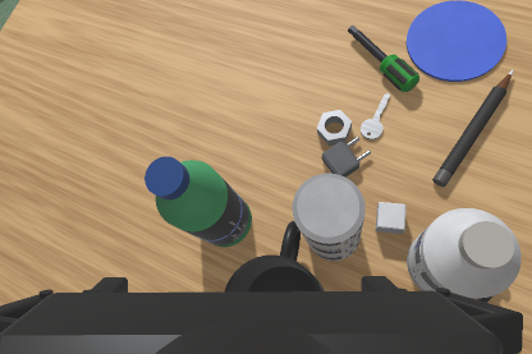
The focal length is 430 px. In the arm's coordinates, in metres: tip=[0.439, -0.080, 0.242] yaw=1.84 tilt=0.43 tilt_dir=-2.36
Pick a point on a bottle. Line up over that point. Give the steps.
Bottle: at (198, 201)
Going straight down, the gripper lands at: (305, 300)
Offset right in the picture ~ -0.067 m
Offset up in the picture ~ 0.072 m
Picture right, in the arm's axes = (cos(yaw), sin(yaw)) = (cos(1.84), sin(1.84)) = (-0.266, 0.964)
Picture up, in the arm's axes = (-sin(yaw), cos(yaw)) = (-0.964, -0.266)
Move = offset right * picture right + offset up * picture up = -0.067 * (-0.266, 0.964) + 0.072 * (-0.964, -0.266) = (-0.052, -0.084) m
Goal = tip + move = (0.439, -0.080) + (-0.052, -0.084) = (0.387, -0.164) m
Length of the move = sqrt((-0.052)**2 + (-0.084)**2) = 0.099 m
Lined up before the move (within 0.02 m)? 0.099 >= 0.02, so no
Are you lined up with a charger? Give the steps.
Charger: at (343, 159)
Going straight down, the gripper lands at: (305, 300)
Offset right in the picture ~ 0.047 m
Offset up in the picture ~ 0.140 m
Picture right, in the arm's axes = (cos(yaw), sin(yaw)) = (cos(1.84), sin(1.84)) = (-0.266, 0.964)
Picture up, in the arm's axes = (-sin(yaw), cos(yaw)) = (-0.964, -0.266)
Move = offset right * picture right + offset up * picture up = 0.047 * (-0.266, 0.964) + 0.140 * (-0.964, -0.266) = (-0.147, 0.008) m
Goal = tip + move = (0.439, -0.080) + (-0.147, 0.008) = (0.292, -0.072) m
Length of the move = sqrt((-0.147)**2 + 0.008**2) = 0.147 m
Lined up (within 0.02 m)? 0.147 >= 0.02, so no
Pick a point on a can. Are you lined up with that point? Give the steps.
Can: at (330, 215)
Going straight down, the gripper lands at: (305, 300)
Offset right in the picture ~ 0.032 m
Offset up in the picture ~ 0.057 m
Picture right, in the arm's axes = (cos(yaw), sin(yaw)) = (cos(1.84), sin(1.84)) = (-0.266, 0.964)
Picture up, in the arm's axes = (-sin(yaw), cos(yaw)) = (-0.964, -0.266)
Move = offset right * picture right + offset up * picture up = 0.032 * (-0.266, 0.964) + 0.057 * (-0.964, -0.266) = (-0.063, 0.016) m
Goal = tip + move = (0.439, -0.080) + (-0.063, 0.016) = (0.376, -0.064) m
Length of the move = sqrt((-0.063)**2 + 0.016**2) = 0.065 m
Lined up (within 0.02 m)? 0.065 >= 0.02, so no
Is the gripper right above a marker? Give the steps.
Marker: at (472, 132)
Going straight down, the gripper lands at: (305, 300)
Offset right in the picture ~ 0.172 m
Offset up in the picture ~ 0.158 m
Picture right, in the arm's axes = (cos(yaw), sin(yaw)) = (cos(1.84), sin(1.84)) = (-0.266, 0.964)
Picture up, in the arm's axes = (-sin(yaw), cos(yaw)) = (-0.964, -0.266)
Move = offset right * picture right + offset up * picture up = 0.172 * (-0.266, 0.964) + 0.158 * (-0.964, -0.266) = (-0.198, 0.124) m
Goal = tip + move = (0.439, -0.080) + (-0.198, 0.124) = (0.241, 0.044) m
Length of the move = sqrt((-0.198)**2 + 0.124**2) = 0.234 m
Lined up (within 0.02 m)? 0.234 >= 0.02, so no
